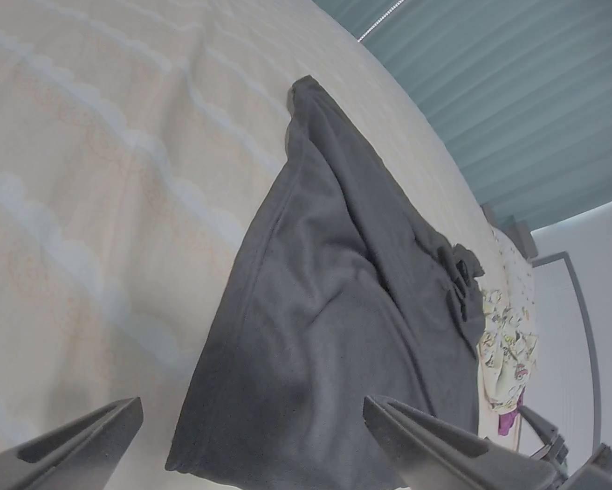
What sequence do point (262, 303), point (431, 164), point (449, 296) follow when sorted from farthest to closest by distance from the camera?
1. point (431, 164)
2. point (449, 296)
3. point (262, 303)

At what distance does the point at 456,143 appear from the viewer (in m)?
1.406

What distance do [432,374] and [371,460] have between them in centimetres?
13.7

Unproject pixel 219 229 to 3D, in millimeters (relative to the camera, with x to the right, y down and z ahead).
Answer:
(-47, -9, 129)

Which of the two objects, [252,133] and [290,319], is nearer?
[290,319]

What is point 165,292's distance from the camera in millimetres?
97

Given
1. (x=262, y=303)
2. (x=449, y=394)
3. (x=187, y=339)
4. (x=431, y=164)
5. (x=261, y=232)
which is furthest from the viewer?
(x=431, y=164)

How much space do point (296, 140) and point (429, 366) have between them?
0.265 m

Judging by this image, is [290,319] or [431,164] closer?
[290,319]

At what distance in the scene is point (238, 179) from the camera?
152 mm

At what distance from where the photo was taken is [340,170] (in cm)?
23.6

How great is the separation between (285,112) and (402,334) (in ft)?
0.779

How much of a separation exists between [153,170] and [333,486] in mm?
222

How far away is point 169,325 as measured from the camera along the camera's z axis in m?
0.092

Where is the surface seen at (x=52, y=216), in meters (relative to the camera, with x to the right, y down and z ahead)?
(-0.111, -0.018, 0.072)

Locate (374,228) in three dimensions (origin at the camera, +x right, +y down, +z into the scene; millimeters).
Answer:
(67, -17, 239)

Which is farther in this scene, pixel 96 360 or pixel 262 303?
pixel 262 303

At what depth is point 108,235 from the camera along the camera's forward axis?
0.088 meters

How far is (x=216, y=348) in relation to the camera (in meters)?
0.099

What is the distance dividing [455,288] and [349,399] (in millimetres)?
301

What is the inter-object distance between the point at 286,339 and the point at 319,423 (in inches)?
2.29

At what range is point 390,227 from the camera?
0.267m

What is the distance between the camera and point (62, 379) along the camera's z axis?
53 millimetres
